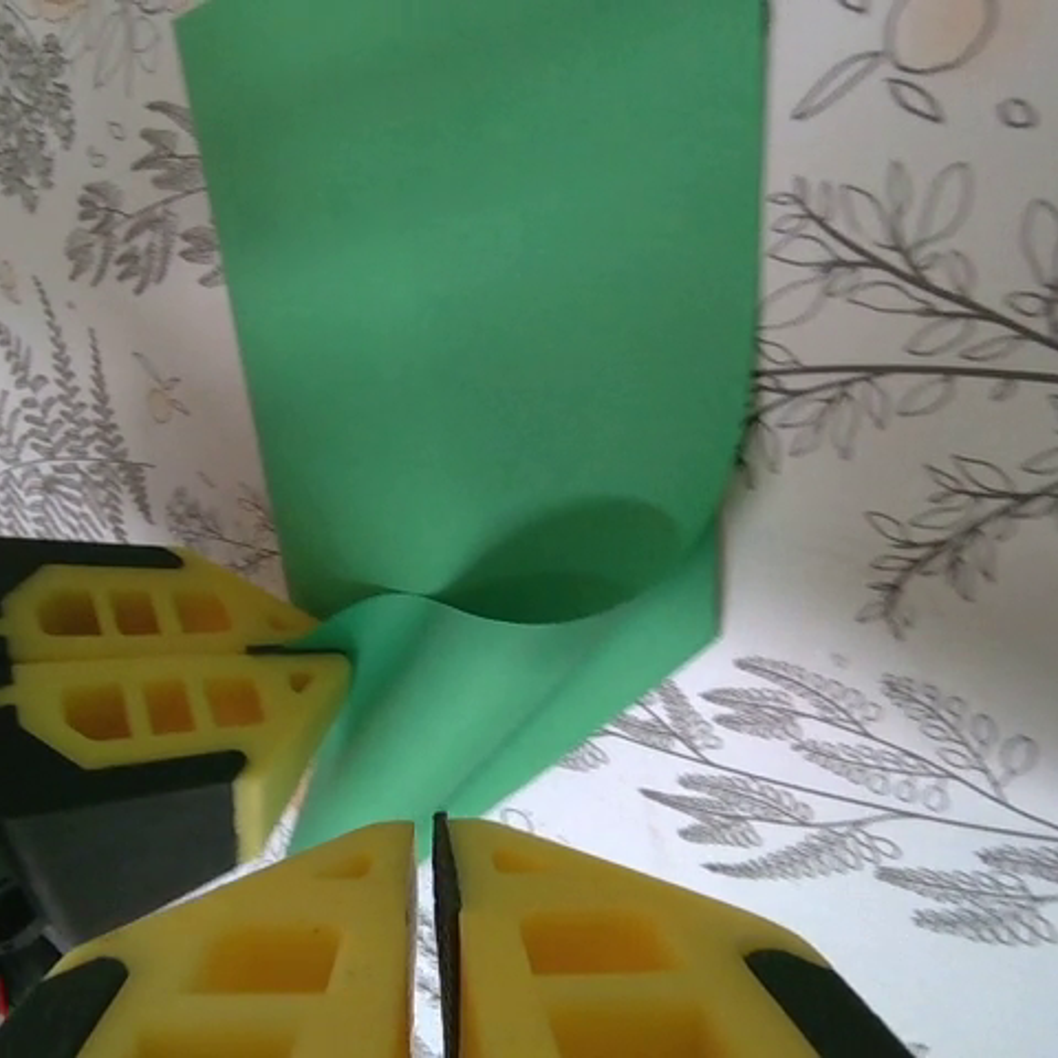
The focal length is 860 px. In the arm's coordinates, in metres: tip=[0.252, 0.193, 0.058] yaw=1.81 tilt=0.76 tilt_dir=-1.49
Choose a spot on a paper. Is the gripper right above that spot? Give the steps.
Paper: pixel (481, 331)
Where the gripper would land: (646, 694)
Gap right in the picture ≈ -0.031 m
Gap up in the picture ≈ 0.050 m
Picture right, in the arm's axes = (cos(yaw), sin(yaw)) = (cos(1.81), sin(1.81)) = (-0.237, 0.972)
Picture up, in the arm's axes = (-sin(yaw), cos(yaw)) = (-0.972, -0.237)
Move = gap right × picture right + gap up × picture up = -0.031 × (-0.237, 0.972) + 0.050 × (-0.972, -0.237) = (-0.041, -0.042) m
Target = tip + move = (0.252, 0.193) + (-0.041, -0.042) = (0.211, 0.151) m
Distance to move = √((-0.041)² + (-0.042)²) = 0.059 m
Lined up (within 0.02 m)? 0.059 ≥ 0.02, so no
